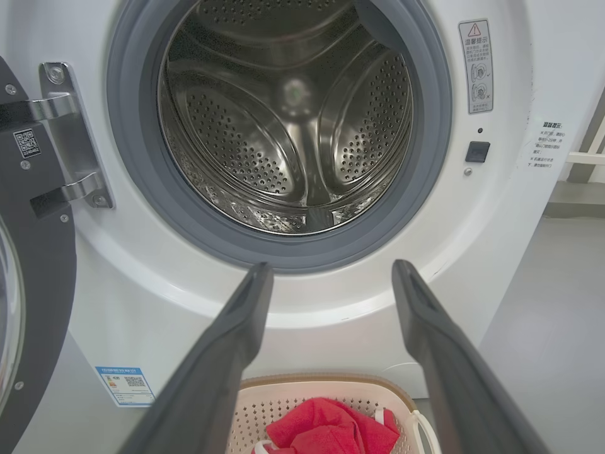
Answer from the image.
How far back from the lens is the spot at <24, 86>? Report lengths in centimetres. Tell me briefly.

Estimated at 28.6 cm.

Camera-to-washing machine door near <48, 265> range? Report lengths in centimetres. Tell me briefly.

About 27.8 cm.

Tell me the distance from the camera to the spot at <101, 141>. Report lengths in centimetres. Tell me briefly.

32.2 cm or so.

